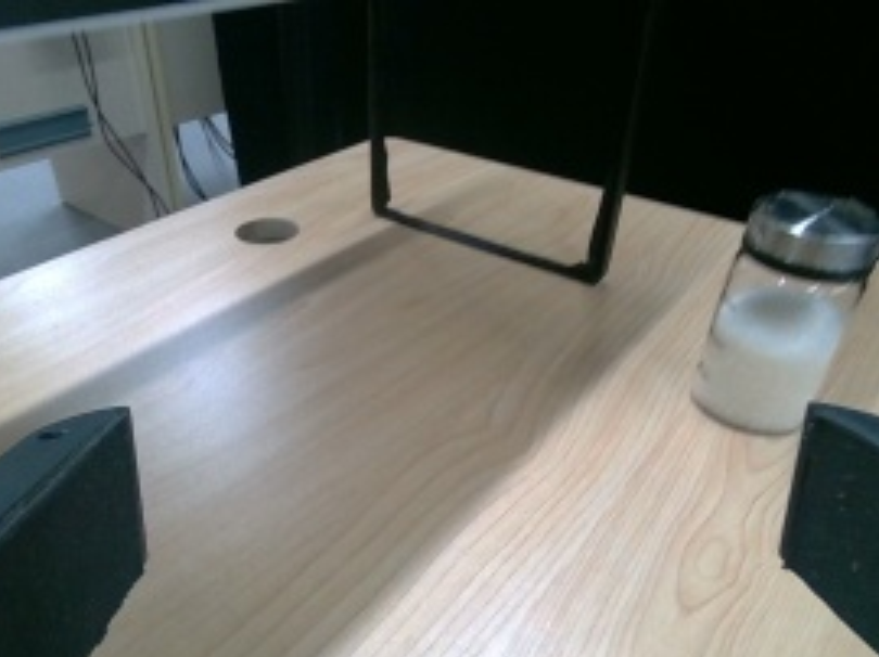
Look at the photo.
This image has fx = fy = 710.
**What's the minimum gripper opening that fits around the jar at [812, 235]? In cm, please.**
Around 5.8 cm

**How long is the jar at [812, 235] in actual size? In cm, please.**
Around 11.9 cm

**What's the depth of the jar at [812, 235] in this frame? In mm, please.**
Around 312 mm

